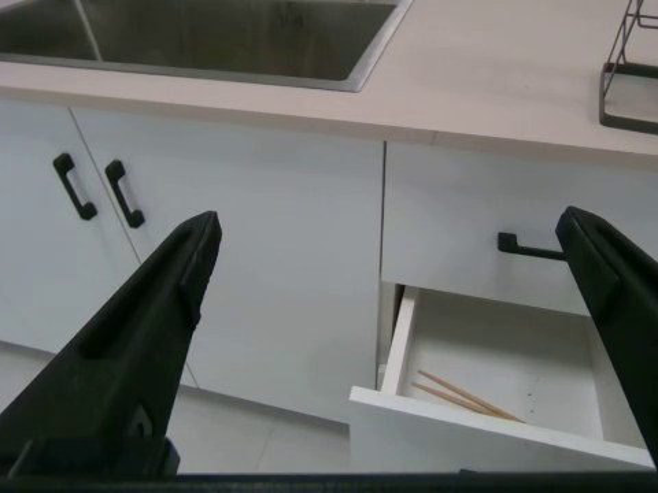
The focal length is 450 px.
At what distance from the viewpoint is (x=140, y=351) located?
0.085 metres

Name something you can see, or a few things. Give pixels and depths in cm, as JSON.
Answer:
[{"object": "open drawer", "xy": [499, 370], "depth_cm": 69.3}]

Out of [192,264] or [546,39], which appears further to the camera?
[546,39]

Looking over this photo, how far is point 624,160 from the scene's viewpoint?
0.391 metres

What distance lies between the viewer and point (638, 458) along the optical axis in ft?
1.359

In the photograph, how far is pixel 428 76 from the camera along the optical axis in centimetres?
54.0

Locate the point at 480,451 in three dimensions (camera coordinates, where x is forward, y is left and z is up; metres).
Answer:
(0.488, -0.171, -0.232)

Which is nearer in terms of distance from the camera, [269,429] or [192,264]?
[192,264]

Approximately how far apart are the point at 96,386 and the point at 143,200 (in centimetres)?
60.4

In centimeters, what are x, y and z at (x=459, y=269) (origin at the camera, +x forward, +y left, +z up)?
(55.5, -16.5, -2.9)

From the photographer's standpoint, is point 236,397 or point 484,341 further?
point 236,397

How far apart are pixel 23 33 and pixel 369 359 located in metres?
0.845

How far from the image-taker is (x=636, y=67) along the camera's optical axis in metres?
0.502

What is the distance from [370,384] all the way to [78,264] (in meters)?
0.542

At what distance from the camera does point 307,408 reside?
0.895 meters

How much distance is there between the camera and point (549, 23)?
684mm

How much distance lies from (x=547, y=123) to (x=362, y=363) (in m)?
0.474

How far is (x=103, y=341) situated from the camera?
3.47 inches
